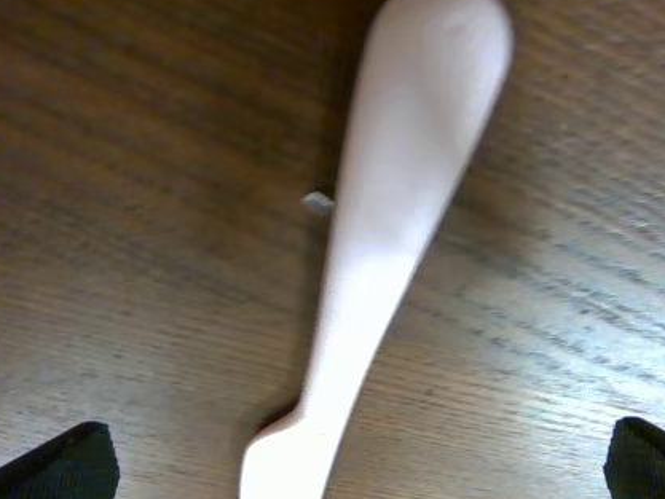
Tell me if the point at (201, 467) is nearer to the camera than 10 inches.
yes
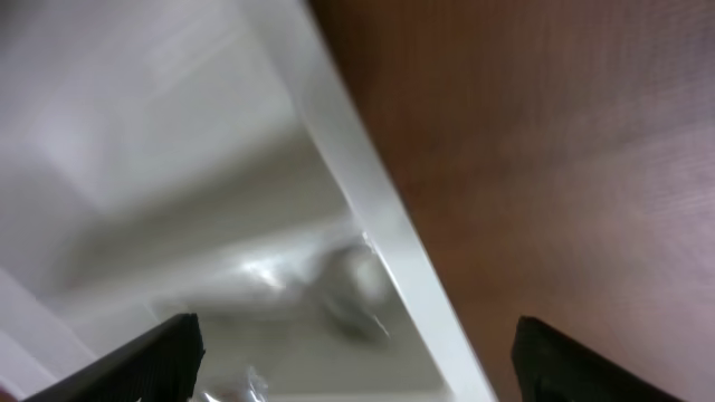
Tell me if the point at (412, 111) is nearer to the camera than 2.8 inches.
no
